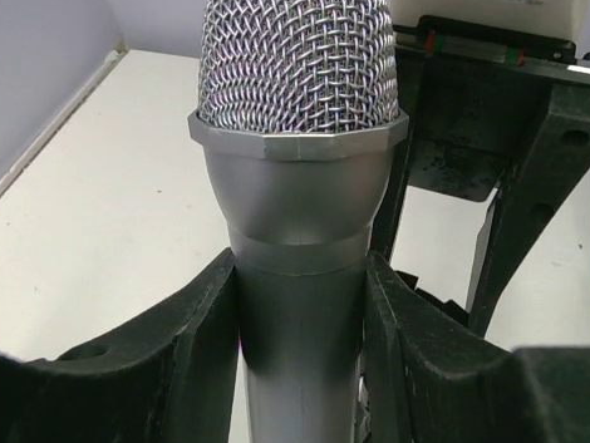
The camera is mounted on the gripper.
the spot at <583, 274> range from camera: 19.6 in.
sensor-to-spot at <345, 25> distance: 4.0 in.
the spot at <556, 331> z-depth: 18.3 in.
